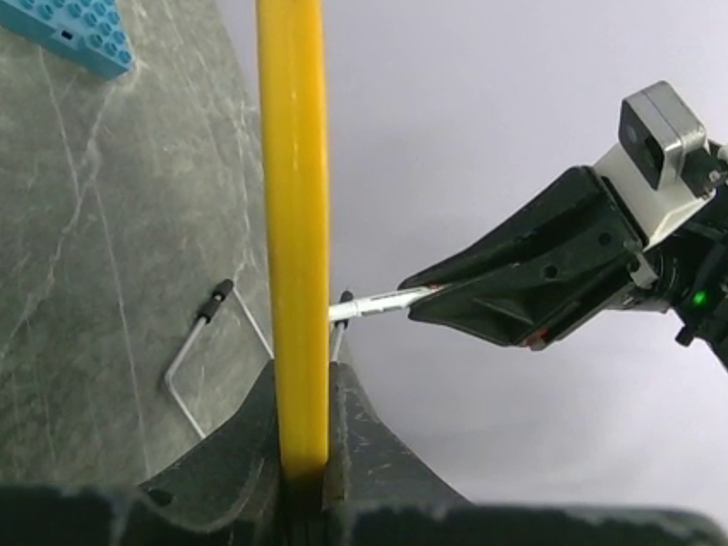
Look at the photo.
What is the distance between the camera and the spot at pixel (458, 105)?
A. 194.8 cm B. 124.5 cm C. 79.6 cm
C
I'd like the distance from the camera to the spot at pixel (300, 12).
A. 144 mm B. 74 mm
B
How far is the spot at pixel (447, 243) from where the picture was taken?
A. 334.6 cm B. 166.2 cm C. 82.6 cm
C
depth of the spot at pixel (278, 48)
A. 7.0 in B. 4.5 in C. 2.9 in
C
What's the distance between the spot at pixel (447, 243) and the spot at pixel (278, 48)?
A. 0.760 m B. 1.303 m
A
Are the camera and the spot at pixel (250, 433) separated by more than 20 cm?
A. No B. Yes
A
